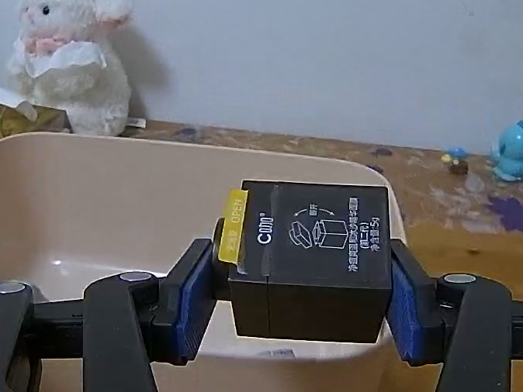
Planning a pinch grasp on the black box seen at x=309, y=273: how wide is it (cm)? 3.3 centimetres.
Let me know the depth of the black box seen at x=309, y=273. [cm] 11.9 centimetres.
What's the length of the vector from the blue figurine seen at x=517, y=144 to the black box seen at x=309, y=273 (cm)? 56.7 centimetres.
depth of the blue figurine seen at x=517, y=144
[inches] 24.9 inches.
